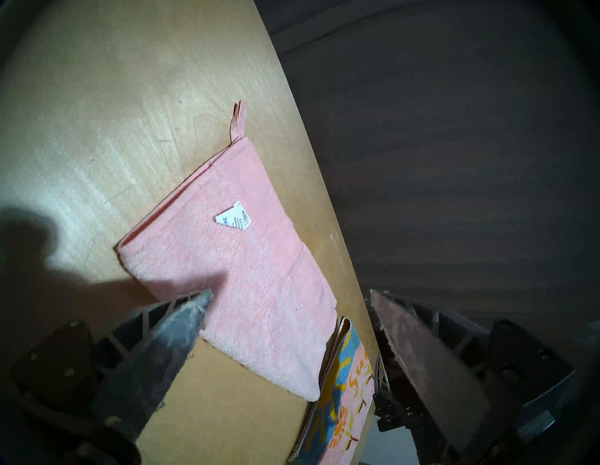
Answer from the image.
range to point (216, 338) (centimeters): 19.6
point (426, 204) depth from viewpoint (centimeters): 89.7
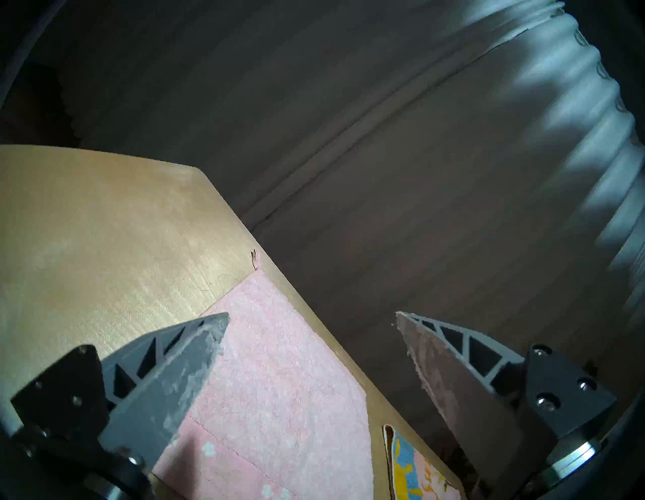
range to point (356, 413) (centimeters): 38.8
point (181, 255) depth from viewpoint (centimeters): 29.3
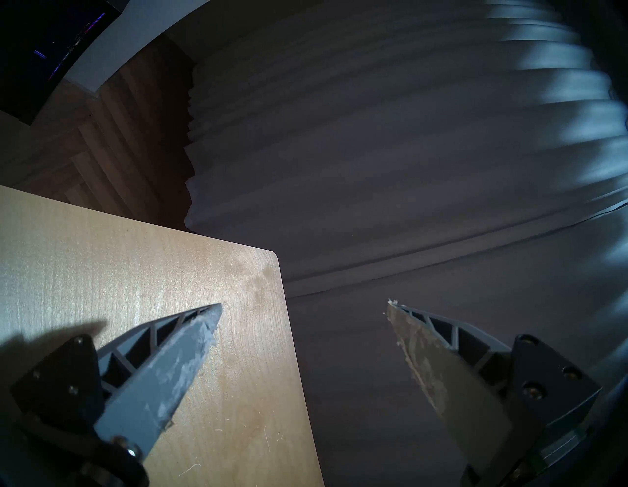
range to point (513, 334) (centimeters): 76.7
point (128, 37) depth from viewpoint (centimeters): 62.5
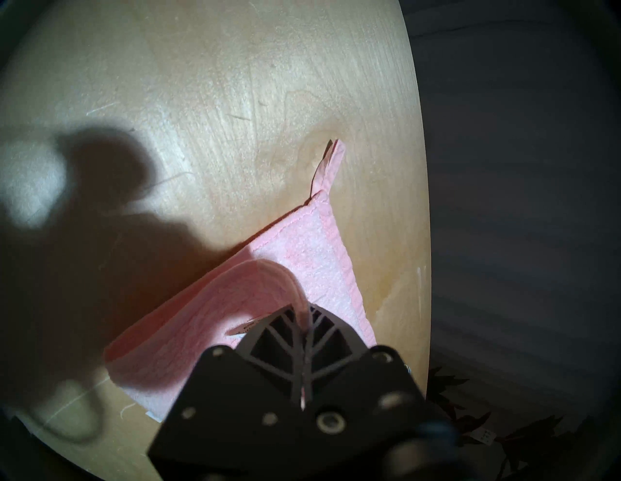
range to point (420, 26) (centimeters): 57.9
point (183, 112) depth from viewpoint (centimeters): 11.2
